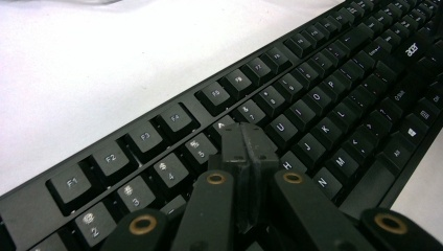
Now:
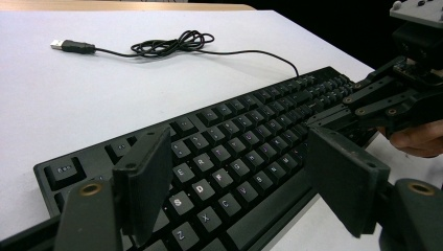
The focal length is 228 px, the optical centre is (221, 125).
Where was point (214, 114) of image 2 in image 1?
[224, 92]
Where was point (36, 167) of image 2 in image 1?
out of view
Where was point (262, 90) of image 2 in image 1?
[297, 33]
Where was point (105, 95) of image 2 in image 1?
[54, 70]
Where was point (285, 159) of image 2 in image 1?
[340, 160]
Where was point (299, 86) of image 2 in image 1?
[352, 18]
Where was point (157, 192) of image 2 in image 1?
on the gripper
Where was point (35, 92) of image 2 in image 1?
out of view
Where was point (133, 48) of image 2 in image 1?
out of view
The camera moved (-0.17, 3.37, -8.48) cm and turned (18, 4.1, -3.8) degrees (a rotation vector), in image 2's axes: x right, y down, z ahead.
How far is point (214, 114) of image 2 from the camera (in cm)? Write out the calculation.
Same point in image 1: (224, 92)
Lens distortion: small
Corrected for the turn = (224, 92) rotated by (-18, -4.1, 3.8) degrees = (207, 164)
Shift in y = 164 − 114 = 50 px
Pixels from centre = 164 − 125 = 39 px
Depth = (focal length × move down − pixels from centre × move ahead) ÷ shift = (228 × 3.37 − 39 × (-8.48)) ÷ 50 = (768.36 − (-330.72)) ÷ 50 = 1099.08 ÷ 50 = 22.0 cm
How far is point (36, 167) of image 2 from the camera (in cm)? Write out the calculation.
Same point in image 1: out of view, so can't triangulate
Estimated depth ≈ 14.5 cm
